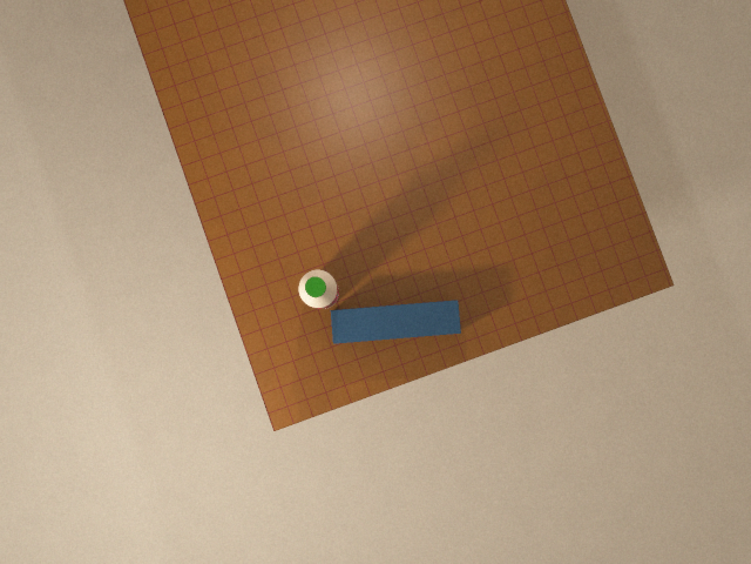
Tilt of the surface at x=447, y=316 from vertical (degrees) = 90
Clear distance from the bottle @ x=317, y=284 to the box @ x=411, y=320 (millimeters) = 7
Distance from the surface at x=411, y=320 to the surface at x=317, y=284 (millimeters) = 196
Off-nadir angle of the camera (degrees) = 3
